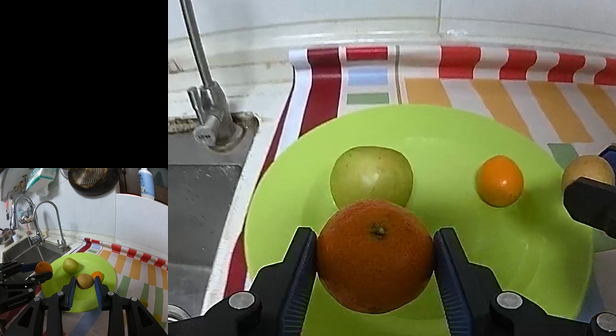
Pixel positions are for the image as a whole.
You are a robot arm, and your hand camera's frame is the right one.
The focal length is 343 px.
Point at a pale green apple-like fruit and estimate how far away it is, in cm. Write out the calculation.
Pixel: (372, 175)
Opposite edges: (330, 178), (414, 175)
Size in the image = √((414 − 330)² + (178 − 175)²) = 84 px
True size ≈ 5.0 cm
Distance from the camera = focal length × true size ÷ size in the image = 343 × 5.0 ÷ 84 = 20.4 cm
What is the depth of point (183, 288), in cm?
39.1
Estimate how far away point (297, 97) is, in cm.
34.0
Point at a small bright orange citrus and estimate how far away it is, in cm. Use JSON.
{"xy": [500, 181], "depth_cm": 21.0}
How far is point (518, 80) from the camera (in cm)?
36.0
